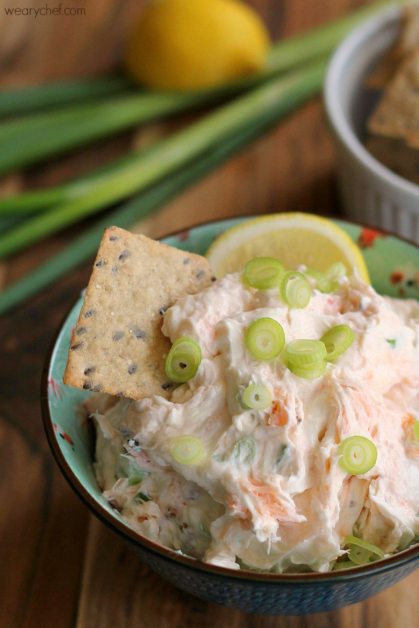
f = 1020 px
The true length of the lemon slice in bowl at 286,244, not its pixel size, is fifty millimetres.
To grasp the diced green onion at 265,338, the gripper must open about twelve millimetres.
Checking the lemon slice in bowl at 286,244 against the diced green onion at 265,338, the one with less depth is the diced green onion.
Along the camera's viewing axis, the seeded cracker at 131,314 is three hundred seven millimetres out.
